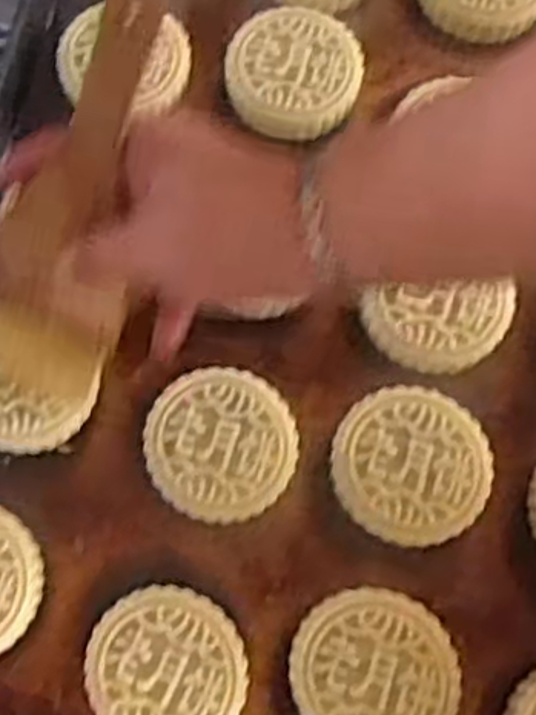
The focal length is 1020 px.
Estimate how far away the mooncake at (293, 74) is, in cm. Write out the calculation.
Endpoints: (222, 72), (364, 72)
Physical size ≈ 7.8 cm
Size in the image = 364 - 222 = 142 px
Depth = focal length * physical size / size in the image = 1020 * 7.8 / 142 = 56.0 cm
